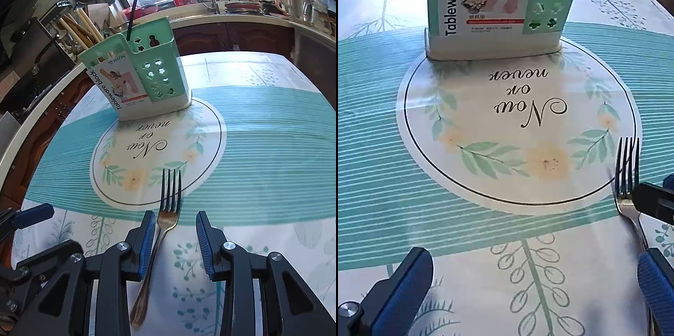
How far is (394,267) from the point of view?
0.151m

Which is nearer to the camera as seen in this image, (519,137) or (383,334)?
(383,334)

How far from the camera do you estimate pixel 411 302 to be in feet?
0.306

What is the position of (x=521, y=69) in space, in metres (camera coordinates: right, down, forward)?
(0.013, -0.088, 0.247)

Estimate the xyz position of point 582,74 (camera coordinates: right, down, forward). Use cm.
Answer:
(7.1, -8.9, 25.5)

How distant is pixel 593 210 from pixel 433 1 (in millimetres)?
197

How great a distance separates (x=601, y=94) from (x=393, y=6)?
263mm

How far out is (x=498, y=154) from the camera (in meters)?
0.198

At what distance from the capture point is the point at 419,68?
0.233 metres

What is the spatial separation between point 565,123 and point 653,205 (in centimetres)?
9.6

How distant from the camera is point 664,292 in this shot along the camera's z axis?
0.083 meters

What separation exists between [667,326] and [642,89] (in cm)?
24.3

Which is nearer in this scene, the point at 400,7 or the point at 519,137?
the point at 519,137

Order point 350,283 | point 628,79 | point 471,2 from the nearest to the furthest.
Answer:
point 350,283 → point 471,2 → point 628,79

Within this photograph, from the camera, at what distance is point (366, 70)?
0.227m

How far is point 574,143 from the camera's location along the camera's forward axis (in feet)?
0.692

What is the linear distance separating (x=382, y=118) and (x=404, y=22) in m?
0.138

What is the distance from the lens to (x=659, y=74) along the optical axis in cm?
28.0

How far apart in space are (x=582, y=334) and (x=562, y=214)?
0.077m

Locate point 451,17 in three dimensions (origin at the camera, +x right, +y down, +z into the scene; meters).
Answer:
(-0.046, -0.120, 0.204)

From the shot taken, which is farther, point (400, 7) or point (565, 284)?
point (400, 7)

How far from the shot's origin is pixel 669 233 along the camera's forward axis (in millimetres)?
181

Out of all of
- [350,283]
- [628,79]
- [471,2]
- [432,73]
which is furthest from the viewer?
[628,79]
